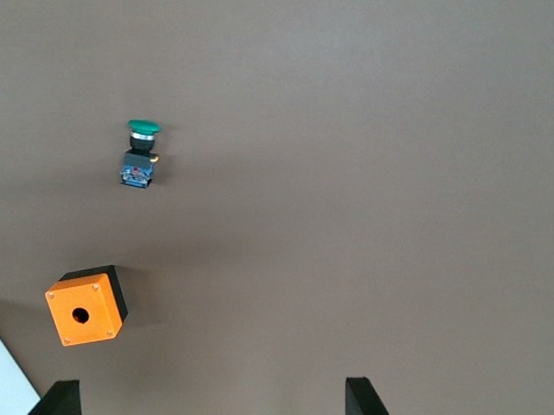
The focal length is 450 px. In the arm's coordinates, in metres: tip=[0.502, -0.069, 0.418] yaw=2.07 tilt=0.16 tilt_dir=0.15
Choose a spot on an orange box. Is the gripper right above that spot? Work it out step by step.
Orange box: pixel (86, 305)
Spot straight below the gripper: (249, 182)
Offset right in the picture ~ -0.202 m
Offset up in the picture ~ -0.143 m
Picture right, in the arm's axes = (cos(yaw), sin(yaw)) = (cos(2.07), sin(2.07)) = (-0.479, 0.878)
Picture up, in the arm's axes = (-sin(yaw), cos(yaw)) = (-0.878, -0.479)
Move = offset right * picture right + offset up * picture up = -0.202 * (-0.479, 0.878) + (-0.143) * (-0.878, -0.479) = (0.222, -0.109) m
Target = tip + move = (0.502, -0.069) + (0.222, -0.109) = (0.724, -0.178) m
Distance to move = sqrt(0.222**2 + (-0.109)**2) = 0.247 m
Lined up (within 0.02 m)? 0.247 >= 0.02, so no
